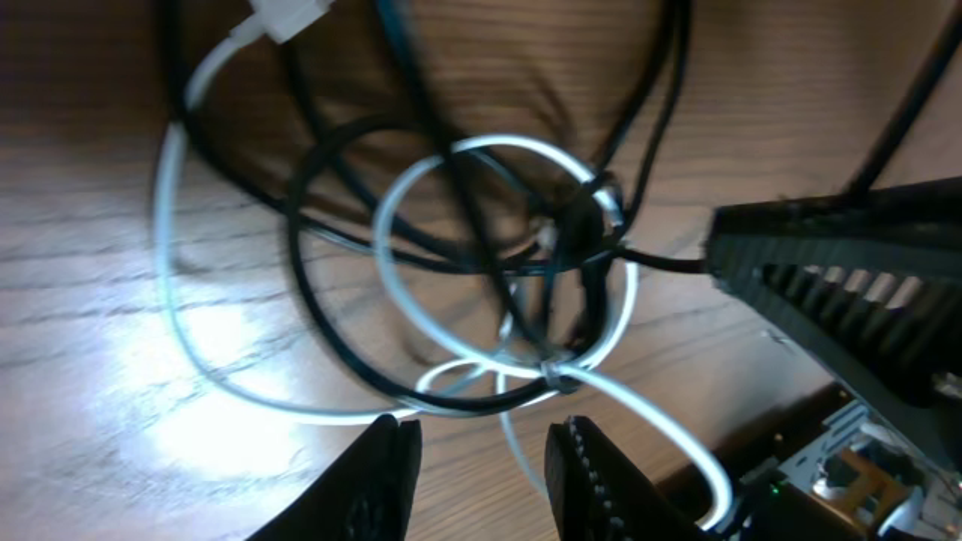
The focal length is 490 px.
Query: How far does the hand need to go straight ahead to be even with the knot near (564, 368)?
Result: 3.6 inches
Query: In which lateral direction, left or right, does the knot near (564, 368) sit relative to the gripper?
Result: right
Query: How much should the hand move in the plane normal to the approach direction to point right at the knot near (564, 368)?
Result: right 1.3 inches and down 2.1 inches
